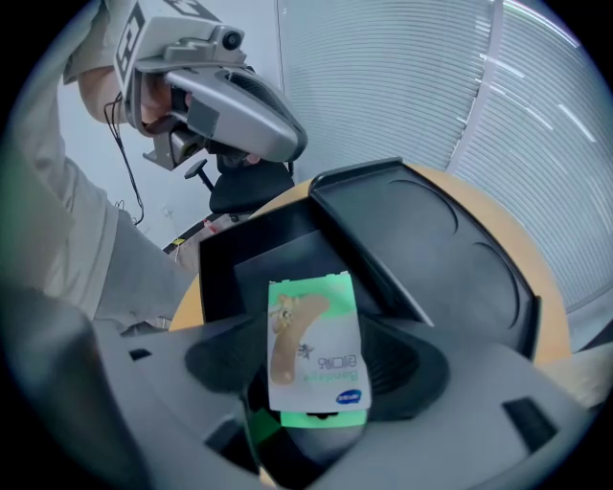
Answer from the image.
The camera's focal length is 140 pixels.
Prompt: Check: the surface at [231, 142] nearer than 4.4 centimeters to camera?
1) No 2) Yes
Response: 1) No

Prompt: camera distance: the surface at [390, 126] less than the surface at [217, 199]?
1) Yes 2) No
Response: 1) Yes

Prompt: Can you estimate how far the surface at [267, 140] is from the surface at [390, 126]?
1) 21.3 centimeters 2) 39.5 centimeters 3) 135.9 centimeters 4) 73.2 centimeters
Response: 4) 73.2 centimeters

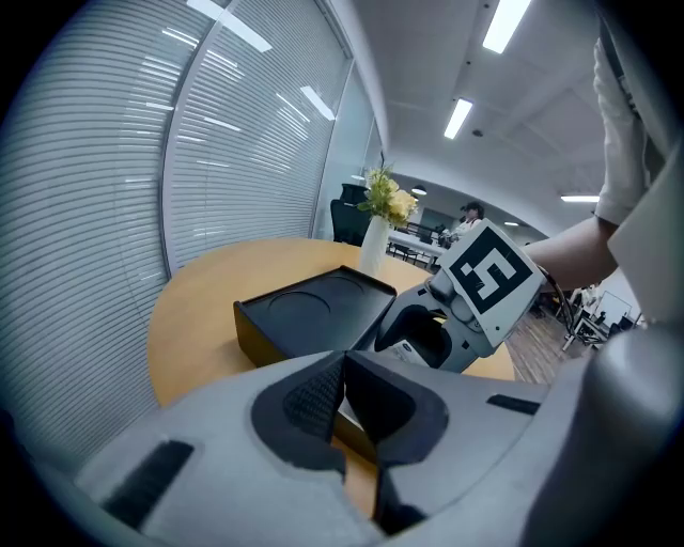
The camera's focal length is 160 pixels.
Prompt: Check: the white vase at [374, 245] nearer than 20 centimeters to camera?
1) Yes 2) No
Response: 2) No

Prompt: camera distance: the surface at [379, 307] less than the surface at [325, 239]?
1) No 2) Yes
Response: 2) Yes

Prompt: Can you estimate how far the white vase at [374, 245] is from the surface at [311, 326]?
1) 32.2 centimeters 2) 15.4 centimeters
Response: 1) 32.2 centimeters

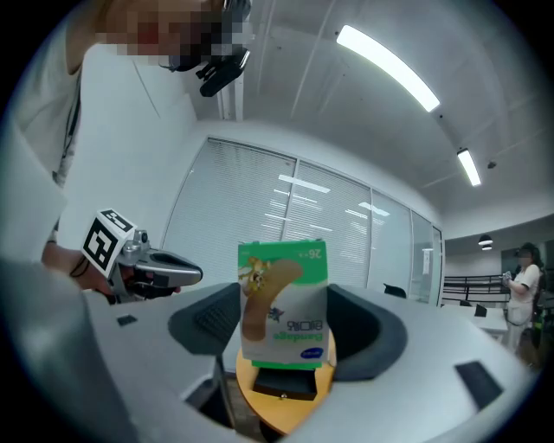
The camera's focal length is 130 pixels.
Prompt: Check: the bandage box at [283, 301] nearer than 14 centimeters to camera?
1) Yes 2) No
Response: 1) Yes

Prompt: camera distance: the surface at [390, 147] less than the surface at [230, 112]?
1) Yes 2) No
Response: 2) No

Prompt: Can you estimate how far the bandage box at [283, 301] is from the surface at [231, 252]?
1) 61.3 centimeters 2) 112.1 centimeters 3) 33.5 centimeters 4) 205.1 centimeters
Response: 2) 112.1 centimeters

